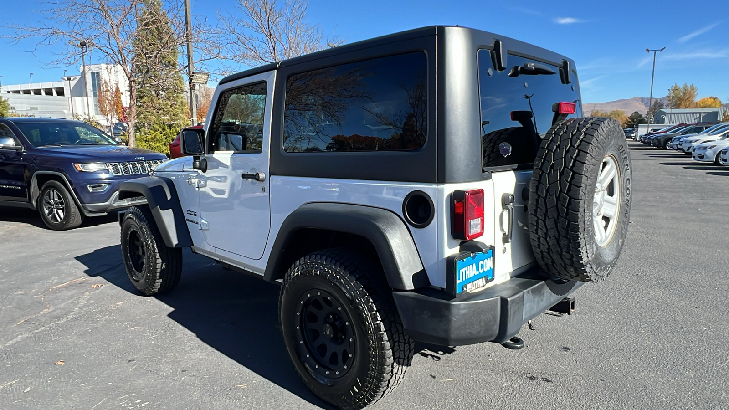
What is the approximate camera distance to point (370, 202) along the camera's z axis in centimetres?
248

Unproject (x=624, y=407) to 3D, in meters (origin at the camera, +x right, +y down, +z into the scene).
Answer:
(1.42, 1.11, 2.56)

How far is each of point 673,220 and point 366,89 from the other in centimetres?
695

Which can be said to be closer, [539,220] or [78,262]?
[539,220]

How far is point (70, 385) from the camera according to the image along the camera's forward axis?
295 centimetres

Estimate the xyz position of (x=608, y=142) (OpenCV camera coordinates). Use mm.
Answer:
(1255, -319, 2406)

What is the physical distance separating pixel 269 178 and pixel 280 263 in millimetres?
572

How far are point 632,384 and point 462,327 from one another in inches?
53.0

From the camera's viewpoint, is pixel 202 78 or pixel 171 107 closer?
pixel 202 78

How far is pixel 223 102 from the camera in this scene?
3.67 m

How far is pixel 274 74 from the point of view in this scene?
3.10m

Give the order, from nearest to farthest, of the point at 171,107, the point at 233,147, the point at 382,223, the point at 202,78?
the point at 382,223 < the point at 233,147 < the point at 202,78 < the point at 171,107

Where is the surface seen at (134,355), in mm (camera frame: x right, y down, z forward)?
(-1630, 1068, 3324)

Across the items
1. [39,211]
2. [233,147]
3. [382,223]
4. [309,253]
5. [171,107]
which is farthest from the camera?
[171,107]

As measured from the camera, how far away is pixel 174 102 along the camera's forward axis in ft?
65.1

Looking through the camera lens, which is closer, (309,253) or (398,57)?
(398,57)

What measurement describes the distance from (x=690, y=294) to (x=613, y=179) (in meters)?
2.29

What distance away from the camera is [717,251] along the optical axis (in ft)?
18.2

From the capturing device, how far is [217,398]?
109 inches

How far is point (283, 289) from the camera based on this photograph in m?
2.81

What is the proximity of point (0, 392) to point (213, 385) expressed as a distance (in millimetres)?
1297

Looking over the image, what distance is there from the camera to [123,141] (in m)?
14.6

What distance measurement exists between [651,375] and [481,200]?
171 cm
